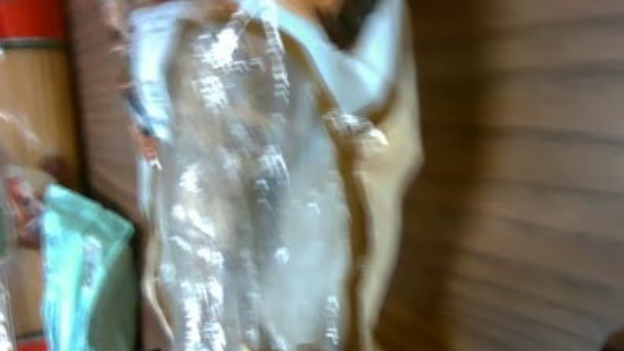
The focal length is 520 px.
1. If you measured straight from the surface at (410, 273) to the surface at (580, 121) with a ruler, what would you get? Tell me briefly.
Straight line: 5.7cm.
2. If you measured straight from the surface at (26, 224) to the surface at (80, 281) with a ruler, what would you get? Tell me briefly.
Straight line: 7.0cm.
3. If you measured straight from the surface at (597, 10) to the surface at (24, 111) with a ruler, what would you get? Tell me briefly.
Straight line: 30.5cm.
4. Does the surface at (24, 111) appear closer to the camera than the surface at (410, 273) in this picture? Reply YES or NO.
NO.
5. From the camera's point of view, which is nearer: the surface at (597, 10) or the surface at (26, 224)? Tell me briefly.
The surface at (597, 10), by the look of it.
